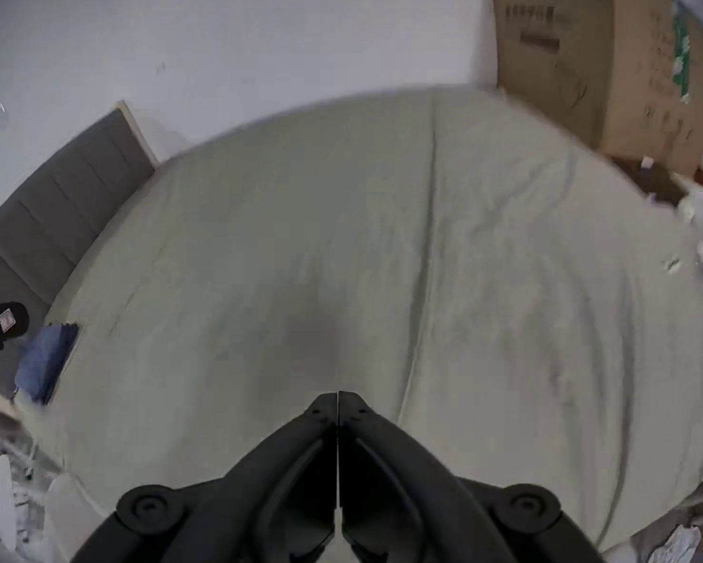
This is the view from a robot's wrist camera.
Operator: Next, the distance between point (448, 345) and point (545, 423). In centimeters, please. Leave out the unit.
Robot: 11.5
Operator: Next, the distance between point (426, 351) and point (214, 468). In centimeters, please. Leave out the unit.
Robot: 22.6
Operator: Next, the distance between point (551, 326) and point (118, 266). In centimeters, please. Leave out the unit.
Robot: 76.4
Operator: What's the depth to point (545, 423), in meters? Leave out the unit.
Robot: 0.170
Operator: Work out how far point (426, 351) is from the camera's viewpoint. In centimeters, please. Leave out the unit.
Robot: 23.6
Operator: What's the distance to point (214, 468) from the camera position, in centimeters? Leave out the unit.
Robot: 18.9
